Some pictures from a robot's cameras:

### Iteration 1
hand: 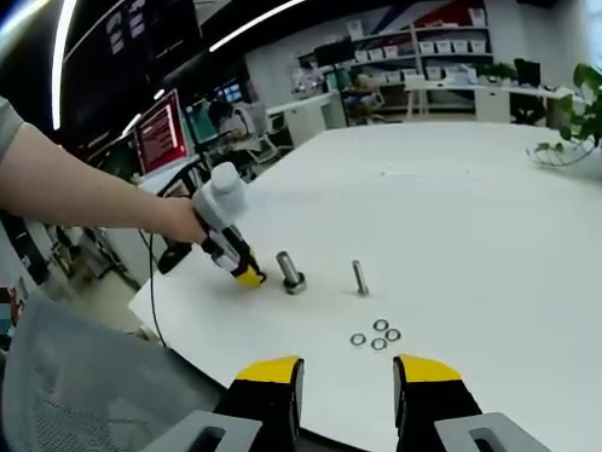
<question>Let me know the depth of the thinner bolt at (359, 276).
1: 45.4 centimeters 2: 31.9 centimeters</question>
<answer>2</answer>
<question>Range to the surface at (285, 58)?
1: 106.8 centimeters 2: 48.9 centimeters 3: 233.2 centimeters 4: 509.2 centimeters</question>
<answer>4</answer>
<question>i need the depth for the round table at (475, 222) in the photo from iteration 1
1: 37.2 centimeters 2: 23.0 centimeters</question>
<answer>1</answer>

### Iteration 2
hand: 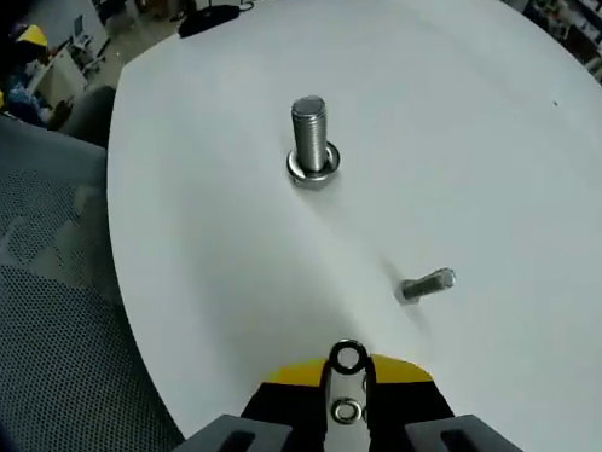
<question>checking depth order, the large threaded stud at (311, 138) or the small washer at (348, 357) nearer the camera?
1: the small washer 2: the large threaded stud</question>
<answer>1</answer>
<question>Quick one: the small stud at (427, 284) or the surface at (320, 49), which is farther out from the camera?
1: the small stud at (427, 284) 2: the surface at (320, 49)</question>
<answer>2</answer>

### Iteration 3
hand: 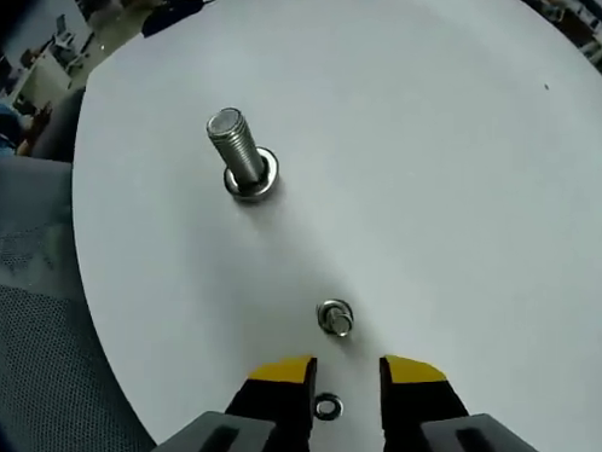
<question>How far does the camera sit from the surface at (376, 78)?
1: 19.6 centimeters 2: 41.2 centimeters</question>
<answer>1</answer>
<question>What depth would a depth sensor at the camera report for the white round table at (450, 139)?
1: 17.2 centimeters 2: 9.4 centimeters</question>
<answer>1</answer>

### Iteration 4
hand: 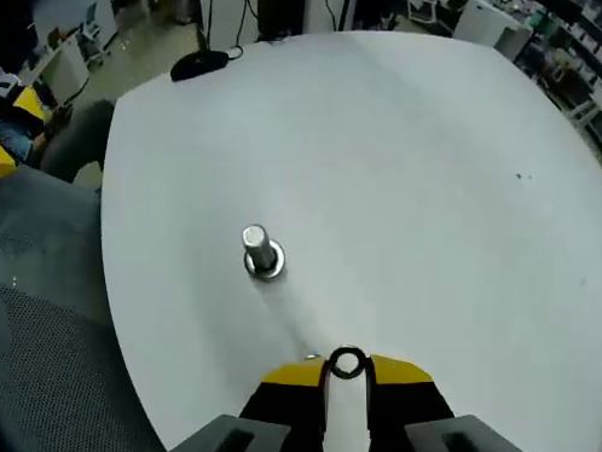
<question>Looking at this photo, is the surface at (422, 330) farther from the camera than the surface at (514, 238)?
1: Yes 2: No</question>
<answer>2</answer>
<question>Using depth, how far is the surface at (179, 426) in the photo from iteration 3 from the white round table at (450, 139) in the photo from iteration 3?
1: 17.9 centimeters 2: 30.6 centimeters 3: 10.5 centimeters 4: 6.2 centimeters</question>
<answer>2</answer>
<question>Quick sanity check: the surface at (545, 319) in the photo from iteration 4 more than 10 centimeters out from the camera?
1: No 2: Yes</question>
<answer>2</answer>
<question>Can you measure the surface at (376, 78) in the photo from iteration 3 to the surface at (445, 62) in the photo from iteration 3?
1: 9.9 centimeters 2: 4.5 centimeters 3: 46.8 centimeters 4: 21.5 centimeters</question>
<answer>1</answer>
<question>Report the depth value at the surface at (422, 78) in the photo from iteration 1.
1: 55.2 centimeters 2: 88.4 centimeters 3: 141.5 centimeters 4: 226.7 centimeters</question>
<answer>4</answer>
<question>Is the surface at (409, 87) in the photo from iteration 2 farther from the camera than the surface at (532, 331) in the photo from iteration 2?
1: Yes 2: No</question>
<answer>1</answer>
